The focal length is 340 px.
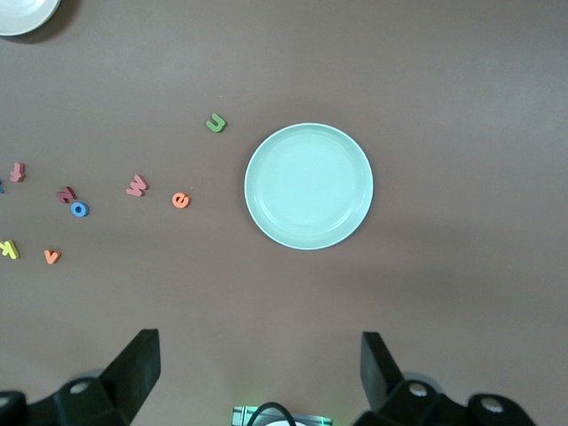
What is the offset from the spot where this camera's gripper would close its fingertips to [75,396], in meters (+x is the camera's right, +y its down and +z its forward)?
(-0.052, -0.006, -0.063)

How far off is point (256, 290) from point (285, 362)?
15.4cm

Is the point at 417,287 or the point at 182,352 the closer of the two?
the point at 417,287

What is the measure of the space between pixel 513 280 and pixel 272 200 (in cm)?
42.8

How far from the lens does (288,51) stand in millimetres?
505

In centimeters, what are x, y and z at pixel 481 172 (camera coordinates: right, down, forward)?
(30.7, -6.6, 53.6)

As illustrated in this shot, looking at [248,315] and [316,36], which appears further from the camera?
[248,315]

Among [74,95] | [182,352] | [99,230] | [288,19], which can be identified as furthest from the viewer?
[182,352]

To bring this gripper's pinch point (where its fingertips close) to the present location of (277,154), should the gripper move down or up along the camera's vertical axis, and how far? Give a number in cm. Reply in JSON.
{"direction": "up", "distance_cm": 15.2}

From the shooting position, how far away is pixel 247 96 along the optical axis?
523 mm

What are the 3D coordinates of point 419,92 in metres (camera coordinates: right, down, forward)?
(0.199, -0.182, 0.512)

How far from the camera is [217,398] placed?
26.08 inches

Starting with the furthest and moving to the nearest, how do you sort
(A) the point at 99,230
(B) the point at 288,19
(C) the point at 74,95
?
(A) the point at 99,230 > (C) the point at 74,95 > (B) the point at 288,19

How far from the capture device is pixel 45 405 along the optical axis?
105 mm

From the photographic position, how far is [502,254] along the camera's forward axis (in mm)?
566

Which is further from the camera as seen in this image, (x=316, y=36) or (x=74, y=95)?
(x=74, y=95)

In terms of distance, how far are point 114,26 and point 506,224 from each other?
0.68 metres

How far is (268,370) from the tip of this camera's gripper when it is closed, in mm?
531

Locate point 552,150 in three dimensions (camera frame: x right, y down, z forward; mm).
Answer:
(410, -99, 523)

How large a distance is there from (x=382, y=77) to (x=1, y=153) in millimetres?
622

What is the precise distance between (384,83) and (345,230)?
0.23 metres

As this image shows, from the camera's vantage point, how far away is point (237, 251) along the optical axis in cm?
58.5

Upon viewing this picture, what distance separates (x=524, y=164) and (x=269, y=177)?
39.9cm

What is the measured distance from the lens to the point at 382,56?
50.1 centimetres

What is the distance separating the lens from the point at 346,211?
55.2cm

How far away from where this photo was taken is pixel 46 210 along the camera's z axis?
1.906 ft

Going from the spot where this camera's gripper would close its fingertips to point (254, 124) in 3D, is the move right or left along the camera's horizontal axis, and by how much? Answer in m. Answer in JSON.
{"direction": "left", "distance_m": 0.039}
